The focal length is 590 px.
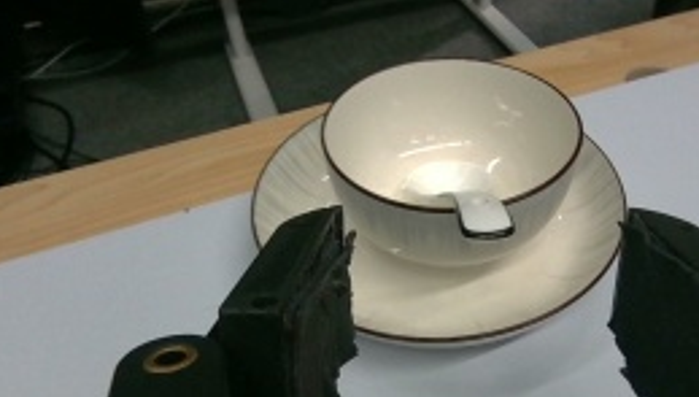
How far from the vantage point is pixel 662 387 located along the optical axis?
0.082 m

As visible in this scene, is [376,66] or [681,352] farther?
[376,66]

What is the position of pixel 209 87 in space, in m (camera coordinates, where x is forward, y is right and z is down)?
(1.691, -0.376, -0.300)

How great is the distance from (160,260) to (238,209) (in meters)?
0.049

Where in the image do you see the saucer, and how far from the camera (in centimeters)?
(438, 298), 26.6 centimeters

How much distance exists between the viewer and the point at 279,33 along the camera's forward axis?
6.088 ft

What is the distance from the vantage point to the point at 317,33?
6.023 feet

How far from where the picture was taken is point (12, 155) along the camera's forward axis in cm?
150.1

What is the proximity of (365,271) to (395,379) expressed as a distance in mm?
58

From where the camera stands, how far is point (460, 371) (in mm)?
246

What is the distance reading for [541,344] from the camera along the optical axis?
0.251 meters

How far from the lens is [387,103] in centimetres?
29.5

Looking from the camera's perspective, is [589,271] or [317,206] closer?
[589,271]

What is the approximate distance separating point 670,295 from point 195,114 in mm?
1593

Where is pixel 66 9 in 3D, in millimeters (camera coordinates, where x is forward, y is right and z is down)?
(1828, -798, -536)

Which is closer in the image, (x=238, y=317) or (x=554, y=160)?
(x=238, y=317)

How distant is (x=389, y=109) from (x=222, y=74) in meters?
1.513

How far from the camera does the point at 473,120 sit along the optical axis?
0.980 ft
